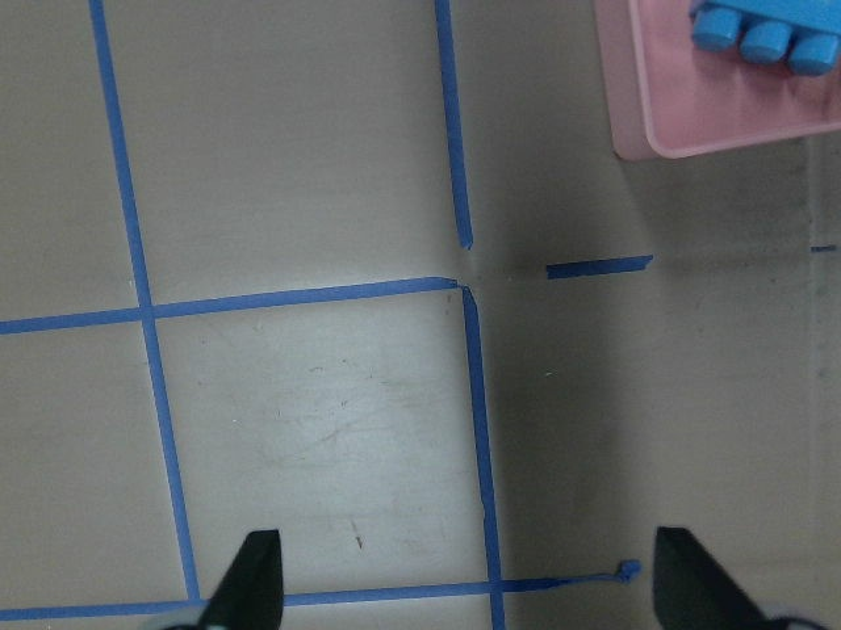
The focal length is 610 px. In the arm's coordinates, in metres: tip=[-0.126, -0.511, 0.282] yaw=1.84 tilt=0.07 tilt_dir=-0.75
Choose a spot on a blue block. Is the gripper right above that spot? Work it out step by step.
Blue block: pixel (798, 32)
Going straight down, the gripper lands at: (465, 339)
Gap right in the image ≈ 0.178 m
Gap up in the image ≈ 0.184 m
Image right, in the arm's axes = (cos(yaw), sin(yaw)) = (cos(1.84), sin(1.84)) = (-0.266, 0.964)
Image up, in the arm's axes = (-sin(yaw), cos(yaw)) = (-0.964, -0.266)
Move = gap right × image right + gap up × image up = 0.178 × (-0.266, 0.964) + 0.184 × (-0.964, -0.266) = (-0.225, 0.123) m
Goal = tip + move = (-0.126, -0.511) + (-0.225, 0.123) = (-0.351, -0.388) m
Length of the move = √((-0.225)² + 0.123²) = 0.256 m
Lined up (within 0.02 m)? 0.256 ≥ 0.02, so no
